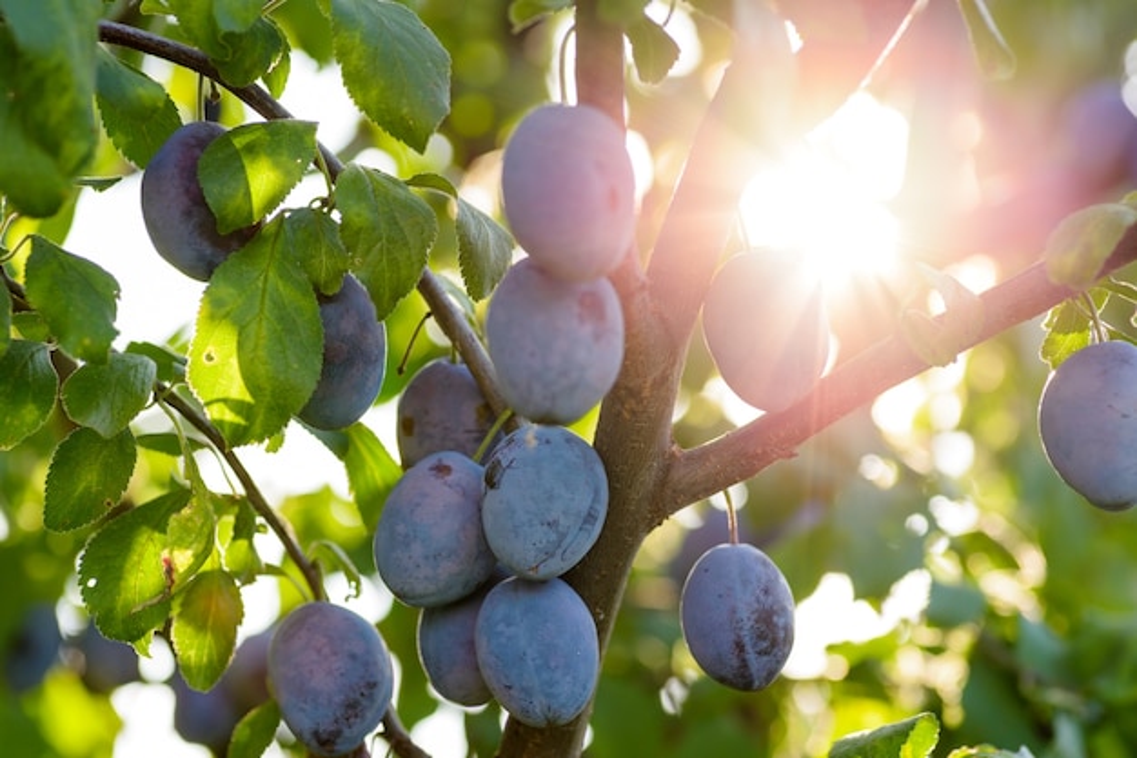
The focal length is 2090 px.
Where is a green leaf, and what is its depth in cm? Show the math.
Location: (257, 340)
Edges: (242, 444), (275, 220)
Size in pixels = √((275 - 242)² + (444 - 220)²) = 226 px
Real size ≈ 6.4 cm
Depth = focal length × real size / size in pixels = 2090 × 6.4 / 226 = 59.2 cm
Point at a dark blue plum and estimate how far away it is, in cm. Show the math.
Location: (569, 189)
Edges: (554, 106), (587, 279)
Size in pixels = √((587 - 554)² + (279 - 106)²) = 176 px
Real size ≈ 4.5 cm
Depth = focal length × real size / size in pixels = 2090 × 4.5 / 176 = 53.4 cm
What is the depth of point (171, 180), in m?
0.612
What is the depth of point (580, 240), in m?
0.529
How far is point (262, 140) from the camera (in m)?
0.593
